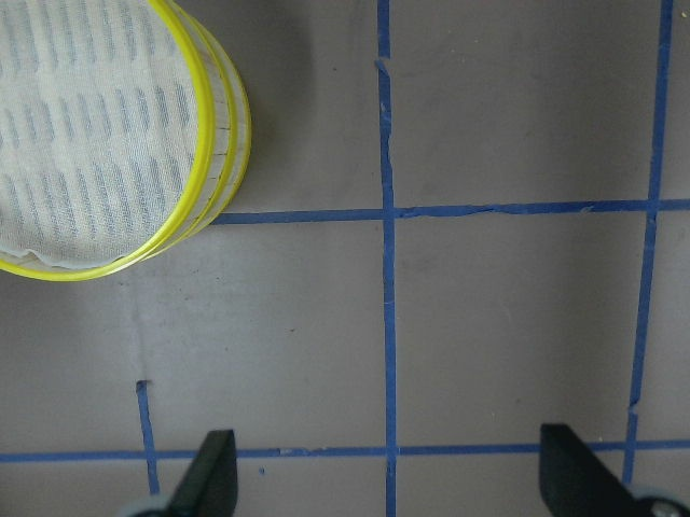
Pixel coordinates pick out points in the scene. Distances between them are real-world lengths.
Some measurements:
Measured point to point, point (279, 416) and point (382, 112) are 31 centimeters apart.
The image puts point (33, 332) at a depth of 49 centimeters.
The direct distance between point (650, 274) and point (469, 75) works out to 24 centimeters.
